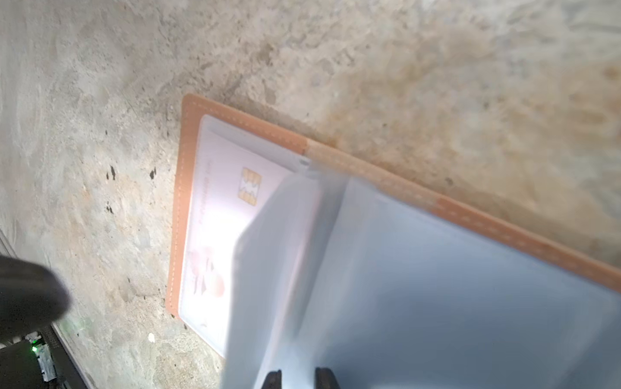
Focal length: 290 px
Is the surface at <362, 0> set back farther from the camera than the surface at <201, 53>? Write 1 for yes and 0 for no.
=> 0
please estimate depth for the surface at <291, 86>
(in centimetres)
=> ~10.3 cm
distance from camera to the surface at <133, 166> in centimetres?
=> ~16.7 cm
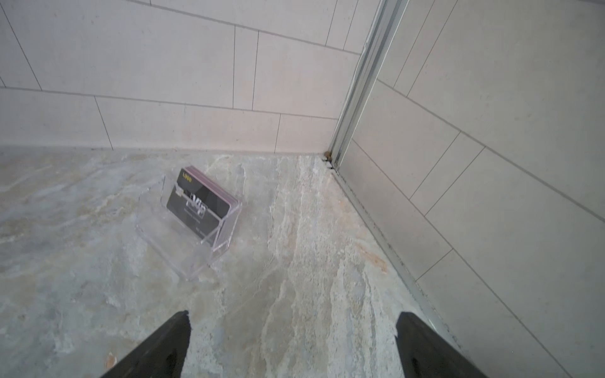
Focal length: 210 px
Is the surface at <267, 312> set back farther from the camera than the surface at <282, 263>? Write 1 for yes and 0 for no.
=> 0
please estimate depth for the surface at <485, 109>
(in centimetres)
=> ~26.2 cm
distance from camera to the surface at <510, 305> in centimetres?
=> ~24.3 cm
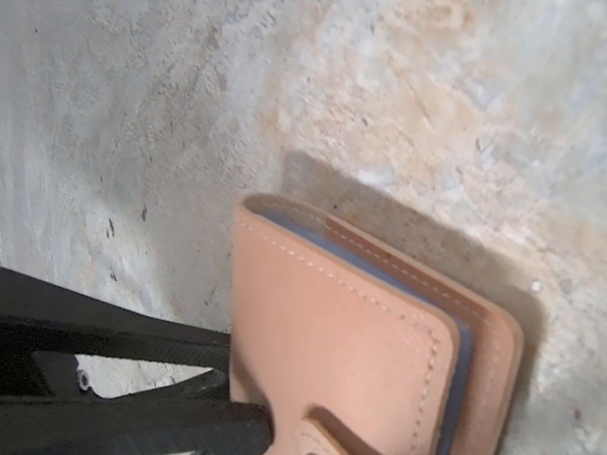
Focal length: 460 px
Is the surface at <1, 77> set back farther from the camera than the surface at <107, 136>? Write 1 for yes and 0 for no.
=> 1
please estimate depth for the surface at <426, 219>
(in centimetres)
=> ~9.4 cm
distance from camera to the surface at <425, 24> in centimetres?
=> ~9.0 cm
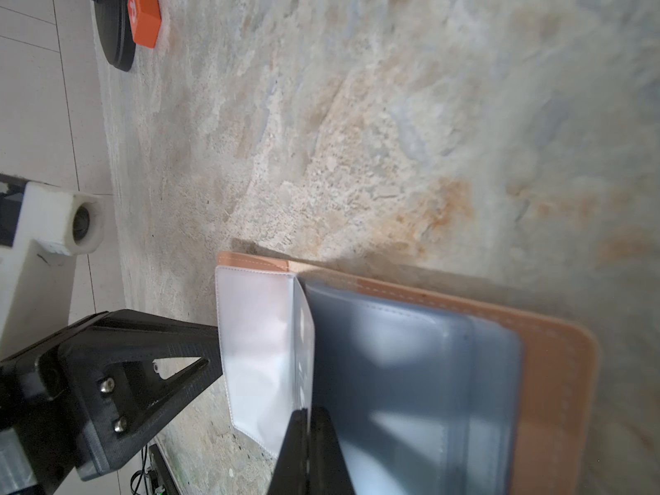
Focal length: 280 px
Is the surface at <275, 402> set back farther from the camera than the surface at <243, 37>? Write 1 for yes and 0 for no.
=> 0
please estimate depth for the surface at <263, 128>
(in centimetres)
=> ~13.8 cm
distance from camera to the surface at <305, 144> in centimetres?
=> ~11.8 cm
